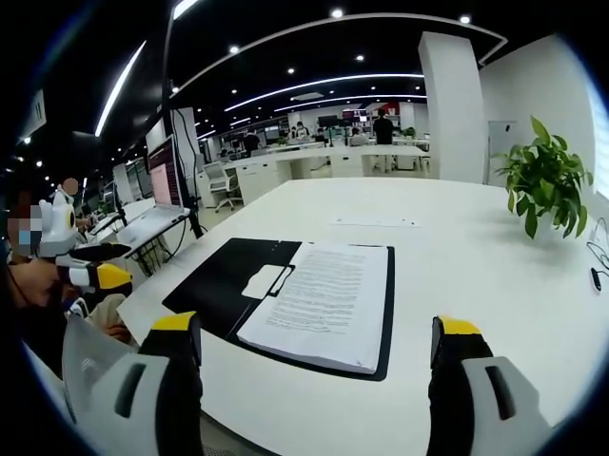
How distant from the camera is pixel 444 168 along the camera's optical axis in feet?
7.048

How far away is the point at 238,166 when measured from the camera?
279.8cm

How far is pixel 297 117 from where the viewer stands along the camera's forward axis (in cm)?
547.2

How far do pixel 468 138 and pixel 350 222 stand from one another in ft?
8.538

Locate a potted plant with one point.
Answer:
(547, 185)

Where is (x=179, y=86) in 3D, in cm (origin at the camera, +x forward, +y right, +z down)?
(243.8, -257.0, -282.2)

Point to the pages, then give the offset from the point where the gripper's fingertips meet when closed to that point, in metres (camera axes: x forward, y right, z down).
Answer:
(324, 295), offset (0.212, 0.016, 0.048)

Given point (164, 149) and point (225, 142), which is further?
point (225, 142)

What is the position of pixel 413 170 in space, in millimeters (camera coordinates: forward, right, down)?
(4209, 2406, -1491)

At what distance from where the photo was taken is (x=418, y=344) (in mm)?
227

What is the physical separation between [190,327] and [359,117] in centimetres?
542.8

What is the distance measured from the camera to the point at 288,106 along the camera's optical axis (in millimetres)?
5349

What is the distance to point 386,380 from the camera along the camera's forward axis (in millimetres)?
191

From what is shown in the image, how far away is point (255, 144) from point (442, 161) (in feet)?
14.188

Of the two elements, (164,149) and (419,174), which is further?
(419,174)

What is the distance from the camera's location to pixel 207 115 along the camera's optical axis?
4716mm

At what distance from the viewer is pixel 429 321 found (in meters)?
0.256

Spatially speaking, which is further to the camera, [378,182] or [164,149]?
[378,182]

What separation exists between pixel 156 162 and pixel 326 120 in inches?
219.51
